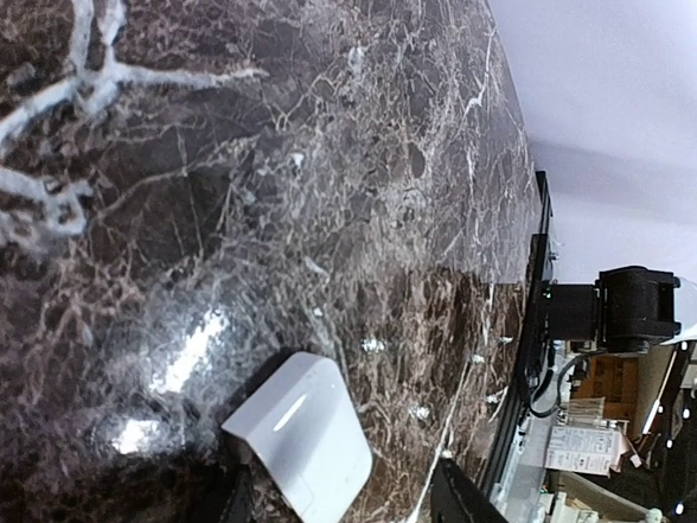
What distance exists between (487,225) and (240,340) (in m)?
0.21

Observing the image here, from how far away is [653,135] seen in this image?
0.42 metres

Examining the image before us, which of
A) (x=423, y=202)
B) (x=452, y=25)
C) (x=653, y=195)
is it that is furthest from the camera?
(x=653, y=195)

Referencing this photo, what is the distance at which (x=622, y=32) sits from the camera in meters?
0.34

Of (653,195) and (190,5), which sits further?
(653,195)

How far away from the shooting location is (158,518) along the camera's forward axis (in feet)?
0.24

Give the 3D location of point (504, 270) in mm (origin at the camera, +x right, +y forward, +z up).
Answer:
(122, 302, -7)

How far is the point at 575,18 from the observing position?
35.7cm

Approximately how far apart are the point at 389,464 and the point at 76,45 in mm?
175

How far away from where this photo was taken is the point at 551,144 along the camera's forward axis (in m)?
0.50

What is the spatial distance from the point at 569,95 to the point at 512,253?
268 millimetres

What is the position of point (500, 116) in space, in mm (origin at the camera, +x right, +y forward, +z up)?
(131, 318, 124)

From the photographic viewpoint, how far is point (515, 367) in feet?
1.15

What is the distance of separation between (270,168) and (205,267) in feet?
0.11

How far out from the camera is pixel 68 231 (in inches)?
2.43

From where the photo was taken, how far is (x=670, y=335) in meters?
0.30

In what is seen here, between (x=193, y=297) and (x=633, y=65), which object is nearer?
(x=193, y=297)

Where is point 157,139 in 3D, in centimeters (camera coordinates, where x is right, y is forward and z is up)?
(-4.0, 7.7, 2.6)

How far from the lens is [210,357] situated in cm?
8.8

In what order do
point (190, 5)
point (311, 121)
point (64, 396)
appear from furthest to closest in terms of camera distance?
1. point (311, 121)
2. point (190, 5)
3. point (64, 396)

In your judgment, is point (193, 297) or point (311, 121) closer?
point (193, 297)

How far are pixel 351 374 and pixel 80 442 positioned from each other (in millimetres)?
90

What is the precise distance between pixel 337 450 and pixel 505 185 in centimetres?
27.3
